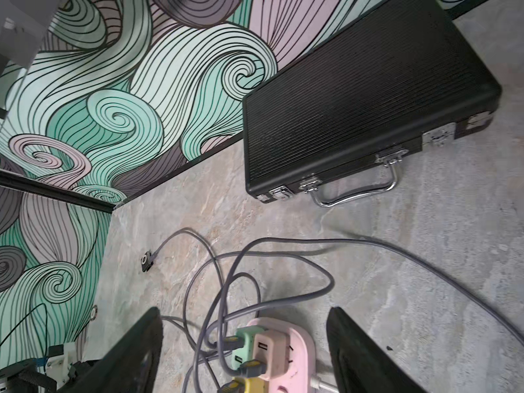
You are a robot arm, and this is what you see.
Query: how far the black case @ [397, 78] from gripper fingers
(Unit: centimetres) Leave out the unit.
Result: 31.9
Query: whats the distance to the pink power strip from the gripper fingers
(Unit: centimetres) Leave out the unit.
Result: 23.7
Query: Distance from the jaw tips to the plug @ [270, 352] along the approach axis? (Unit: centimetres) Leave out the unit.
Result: 8.5
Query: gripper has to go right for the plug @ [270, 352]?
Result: Yes
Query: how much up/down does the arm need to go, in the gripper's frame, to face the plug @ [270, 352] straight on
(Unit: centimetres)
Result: 17.0 down
